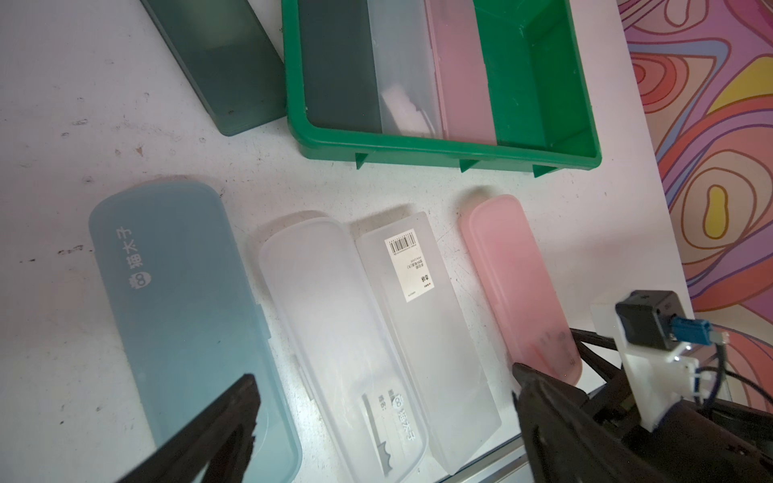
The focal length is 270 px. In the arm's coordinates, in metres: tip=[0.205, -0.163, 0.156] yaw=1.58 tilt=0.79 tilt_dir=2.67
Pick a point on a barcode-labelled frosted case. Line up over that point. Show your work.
Barcode-labelled frosted case: pixel (423, 325)
Where the gripper would land: (316, 340)
Error right in the picture ≈ 0.092 m
Error up in the picture ≈ 0.007 m
Picture right, in the arm's axes = (cos(yaw), sin(yaw)) = (cos(1.58), sin(1.58)) = (-0.009, 1.000)
Picture up, in the arm's axes = (-sin(yaw), cos(yaw)) = (-1.000, -0.009)
Move = error right × picture right + error up × picture up = 0.092 × (-0.009, 1.000) + 0.007 × (-1.000, -0.009) = (-0.008, 0.092) m
Target = tip + move = (0.205, -0.163) + (-0.008, 0.092) = (0.197, -0.071) m
Distance to move = √((-0.008)² + 0.092²) = 0.092 m
Already lined up (within 0.02 m)? 0.092 ≥ 0.02, so no
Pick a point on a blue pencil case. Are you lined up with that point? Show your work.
Blue pencil case: pixel (184, 318)
Where the gripper would land: (316, 340)
Error right in the picture ≈ -0.087 m
Error up in the picture ≈ 0.019 m
Picture right, in the arm's axes = (cos(yaw), sin(yaw)) = (cos(1.58), sin(1.58)) = (-0.009, 1.000)
Picture up, in the arm's axes = (-sin(yaw), cos(yaw)) = (-1.000, -0.009)
Move = error right × picture right + error up × picture up = -0.087 × (-0.009, 1.000) + 0.019 × (-1.000, -0.009) = (-0.018, -0.087) m
Target = tip + move = (0.205, -0.163) + (-0.018, -0.087) = (0.187, -0.250) m
Distance to move = √((-0.018)² + (-0.087)²) = 0.089 m
Lined up (within 0.02 m)? 0.089 ≥ 0.02, so no
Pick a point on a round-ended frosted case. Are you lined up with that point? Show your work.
Round-ended frosted case: pixel (335, 335)
Where the gripper would land: (316, 340)
Error right in the picture ≈ 0.014 m
Error up in the picture ≈ 0.003 m
Picture right, in the arm's axes = (cos(yaw), sin(yaw)) = (cos(1.58), sin(1.58)) = (-0.009, 1.000)
Picture up, in the arm's axes = (-sin(yaw), cos(yaw)) = (-1.000, -0.009)
Move = error right × picture right + error up × picture up = 0.014 × (-0.009, 1.000) + 0.003 × (-1.000, -0.009) = (-0.003, 0.014) m
Target = tip + move = (0.205, -0.163) + (-0.003, 0.014) = (0.202, -0.149) m
Distance to move = √((-0.003)² + 0.014²) = 0.014 m
Lined up (within 0.02 m)? 0.014 < 0.02, so yes
